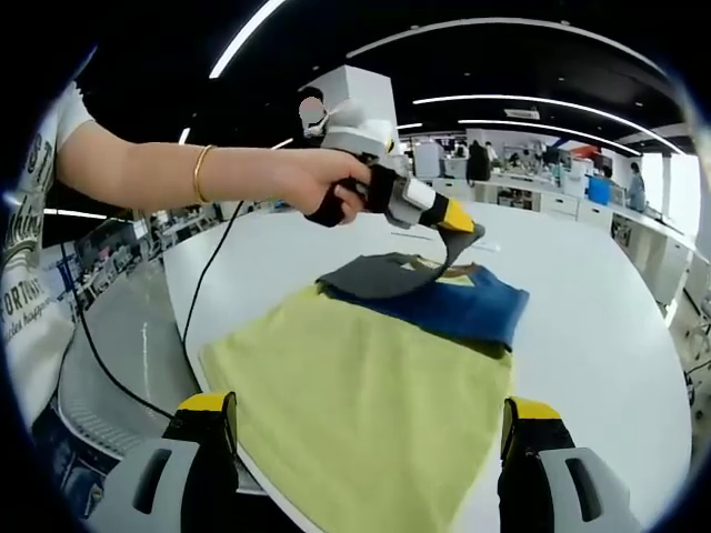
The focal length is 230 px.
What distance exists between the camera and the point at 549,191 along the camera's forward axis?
1.538 metres

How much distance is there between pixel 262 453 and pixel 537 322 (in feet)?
1.136

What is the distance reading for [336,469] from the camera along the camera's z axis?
0.485 feet

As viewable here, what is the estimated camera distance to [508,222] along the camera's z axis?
0.650m

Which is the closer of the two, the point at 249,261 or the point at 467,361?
the point at 467,361

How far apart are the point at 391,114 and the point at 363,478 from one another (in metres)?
3.955

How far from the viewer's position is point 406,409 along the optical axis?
188mm

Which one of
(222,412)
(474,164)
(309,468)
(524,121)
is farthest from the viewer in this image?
(524,121)

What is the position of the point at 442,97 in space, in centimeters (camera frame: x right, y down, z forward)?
(169.0, -416.7, 368.5)

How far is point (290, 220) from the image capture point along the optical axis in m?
1.001

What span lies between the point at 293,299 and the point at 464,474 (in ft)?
1.100

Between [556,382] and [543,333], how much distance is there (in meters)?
0.077

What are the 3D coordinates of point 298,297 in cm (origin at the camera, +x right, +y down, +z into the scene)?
(-11.0, 1.6, 37.6)

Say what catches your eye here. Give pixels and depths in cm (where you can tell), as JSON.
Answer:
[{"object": "gold bracelet", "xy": [197, 173]}, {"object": "blue shoulder panel", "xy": [456, 311], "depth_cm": 29.1}, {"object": "white table", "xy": [599, 333]}, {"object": "cable", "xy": [193, 301]}, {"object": "yellow garment", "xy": [366, 400], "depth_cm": 20.3}, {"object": "dark grey sleeve", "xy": [377, 275], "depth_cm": 40.4}]

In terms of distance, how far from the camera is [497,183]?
1920 mm

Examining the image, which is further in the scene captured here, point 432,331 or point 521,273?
point 521,273

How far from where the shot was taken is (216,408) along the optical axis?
0.244 feet

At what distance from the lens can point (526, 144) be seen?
12.735 feet
